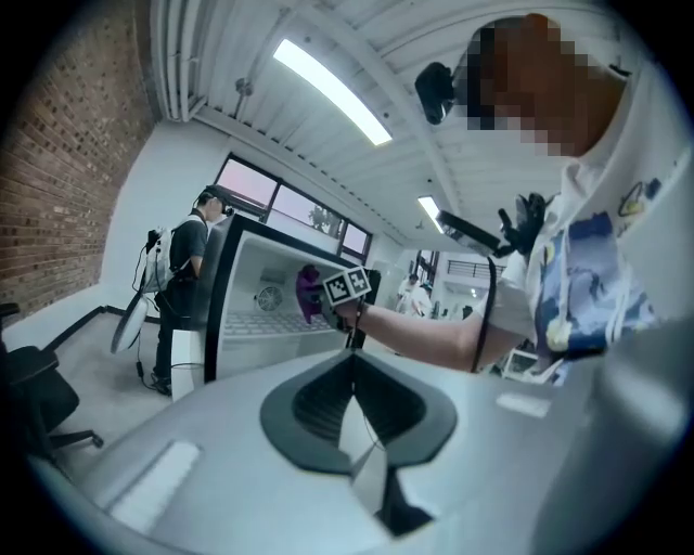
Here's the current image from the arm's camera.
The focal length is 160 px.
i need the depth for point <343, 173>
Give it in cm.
Its depth is about 226.2 cm.
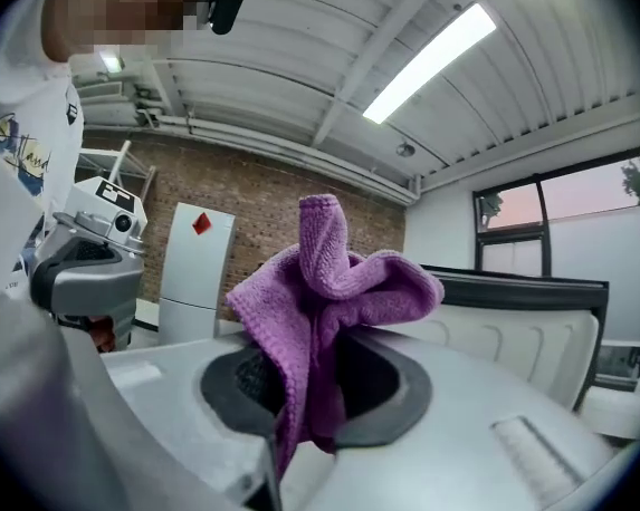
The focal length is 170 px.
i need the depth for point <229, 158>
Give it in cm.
Its depth is about 168.5 cm.
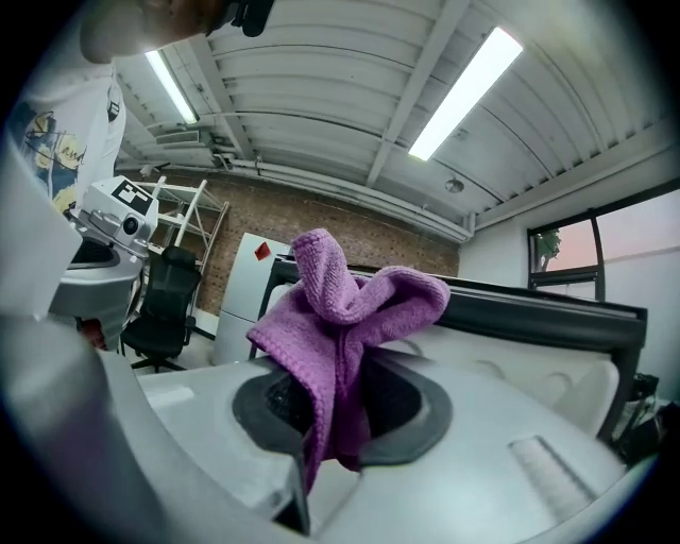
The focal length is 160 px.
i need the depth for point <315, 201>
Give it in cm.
Its depth is about 209.9 cm.
